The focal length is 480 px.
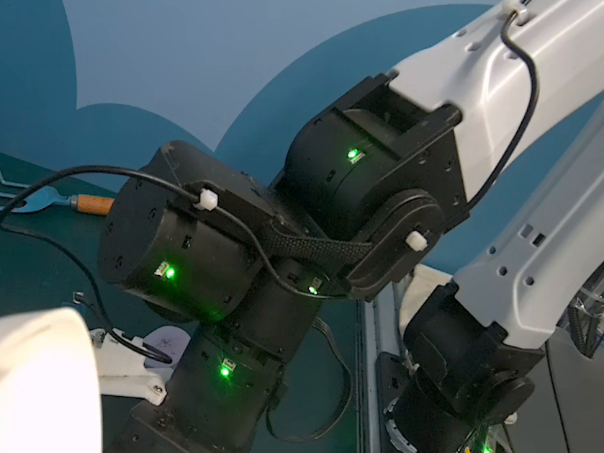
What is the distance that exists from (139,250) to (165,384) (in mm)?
100

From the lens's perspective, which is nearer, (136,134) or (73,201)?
(73,201)

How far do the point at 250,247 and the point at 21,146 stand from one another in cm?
63.8

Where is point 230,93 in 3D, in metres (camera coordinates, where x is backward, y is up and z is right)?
(-0.658, 0.162, -0.102)

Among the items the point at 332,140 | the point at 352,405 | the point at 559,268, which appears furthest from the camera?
the point at 352,405

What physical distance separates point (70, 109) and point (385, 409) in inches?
22.11

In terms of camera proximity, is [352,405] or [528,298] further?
[352,405]

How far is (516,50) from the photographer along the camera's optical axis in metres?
0.246

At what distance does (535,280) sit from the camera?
1.197 ft

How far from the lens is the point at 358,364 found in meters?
0.552

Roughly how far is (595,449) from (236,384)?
48.8 cm

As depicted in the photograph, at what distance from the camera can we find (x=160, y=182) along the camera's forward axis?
192 millimetres

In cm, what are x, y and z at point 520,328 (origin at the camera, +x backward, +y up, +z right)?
(-37.2, -6.9, 14.5)

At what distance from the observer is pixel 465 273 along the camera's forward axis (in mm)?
408

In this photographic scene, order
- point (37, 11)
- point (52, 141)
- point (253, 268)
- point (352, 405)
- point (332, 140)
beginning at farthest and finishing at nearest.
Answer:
1. point (52, 141)
2. point (37, 11)
3. point (352, 405)
4. point (332, 140)
5. point (253, 268)

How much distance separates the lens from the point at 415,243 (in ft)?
0.777

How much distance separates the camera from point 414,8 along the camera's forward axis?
61.5cm

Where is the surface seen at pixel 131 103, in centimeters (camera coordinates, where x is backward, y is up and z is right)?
(-66.6, 16.0, -24.6)

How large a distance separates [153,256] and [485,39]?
0.182 metres

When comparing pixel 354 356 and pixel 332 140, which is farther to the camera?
pixel 354 356

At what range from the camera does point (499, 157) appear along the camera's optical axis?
257mm

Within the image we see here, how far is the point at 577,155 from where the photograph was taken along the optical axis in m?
0.362

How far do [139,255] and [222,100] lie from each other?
19.59 inches
